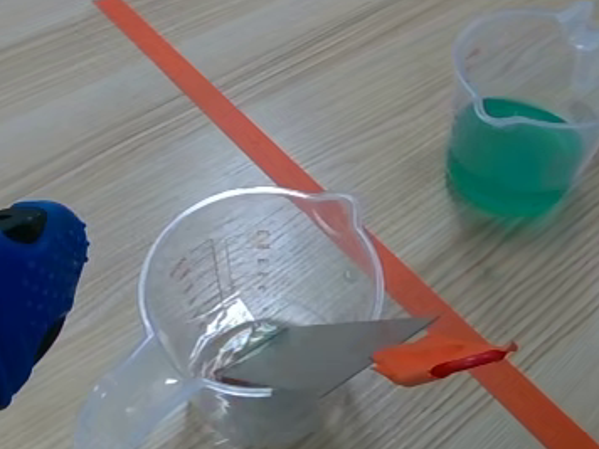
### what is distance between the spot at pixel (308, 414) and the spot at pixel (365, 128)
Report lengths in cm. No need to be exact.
19

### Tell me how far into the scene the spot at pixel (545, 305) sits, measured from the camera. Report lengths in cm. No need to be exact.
35

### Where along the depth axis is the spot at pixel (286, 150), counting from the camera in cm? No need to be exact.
41

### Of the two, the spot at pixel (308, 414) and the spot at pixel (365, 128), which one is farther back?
spot at pixel (365, 128)

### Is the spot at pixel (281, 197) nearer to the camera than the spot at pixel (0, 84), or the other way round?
spot at pixel (281, 197)

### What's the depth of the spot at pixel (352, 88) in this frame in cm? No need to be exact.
45

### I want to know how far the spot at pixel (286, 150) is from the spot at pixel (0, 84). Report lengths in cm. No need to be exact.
21

